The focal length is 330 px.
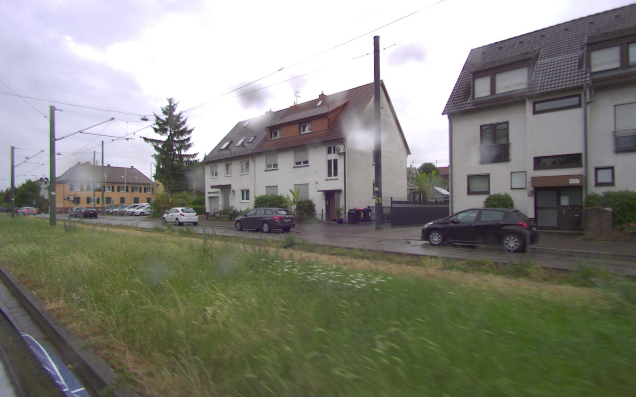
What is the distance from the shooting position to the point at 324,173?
26.5 meters

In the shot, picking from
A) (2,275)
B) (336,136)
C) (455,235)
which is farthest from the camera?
(336,136)

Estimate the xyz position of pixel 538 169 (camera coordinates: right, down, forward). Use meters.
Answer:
(11.39, -1.37, 16.71)

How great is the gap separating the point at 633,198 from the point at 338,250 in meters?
13.0

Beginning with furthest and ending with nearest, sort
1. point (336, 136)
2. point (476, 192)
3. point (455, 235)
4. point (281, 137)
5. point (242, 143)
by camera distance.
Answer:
1. point (242, 143)
2. point (281, 137)
3. point (336, 136)
4. point (476, 192)
5. point (455, 235)

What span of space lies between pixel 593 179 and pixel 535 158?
8.27ft

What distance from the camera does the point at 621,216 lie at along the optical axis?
45.4 ft

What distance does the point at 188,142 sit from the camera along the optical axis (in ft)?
137

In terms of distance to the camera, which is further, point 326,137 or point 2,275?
point 326,137

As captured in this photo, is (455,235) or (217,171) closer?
(455,235)

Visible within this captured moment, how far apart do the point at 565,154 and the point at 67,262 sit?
64.8ft

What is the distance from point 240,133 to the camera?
3947cm

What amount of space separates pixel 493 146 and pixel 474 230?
8939 mm

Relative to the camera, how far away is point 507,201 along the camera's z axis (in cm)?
1661

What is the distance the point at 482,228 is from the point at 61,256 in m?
12.1

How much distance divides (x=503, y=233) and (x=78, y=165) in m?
90.6

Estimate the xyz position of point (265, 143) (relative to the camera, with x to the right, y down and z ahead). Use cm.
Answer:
(-468, -522, 3266)

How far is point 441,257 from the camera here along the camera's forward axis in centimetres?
836

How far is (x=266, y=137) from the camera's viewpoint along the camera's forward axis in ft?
111

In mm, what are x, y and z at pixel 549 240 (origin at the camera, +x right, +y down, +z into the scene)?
(9634, 1715, 13467)

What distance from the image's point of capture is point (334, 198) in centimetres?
2631

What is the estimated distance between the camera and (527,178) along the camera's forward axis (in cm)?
1739

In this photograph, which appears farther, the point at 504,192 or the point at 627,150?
the point at 504,192
